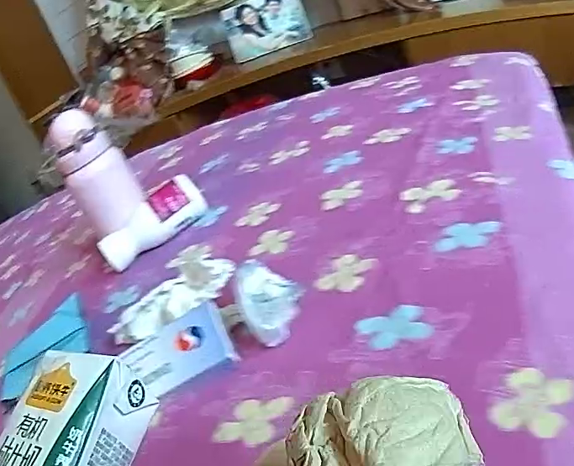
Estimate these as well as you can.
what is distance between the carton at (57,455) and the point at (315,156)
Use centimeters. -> Roughly 43.5 cm.
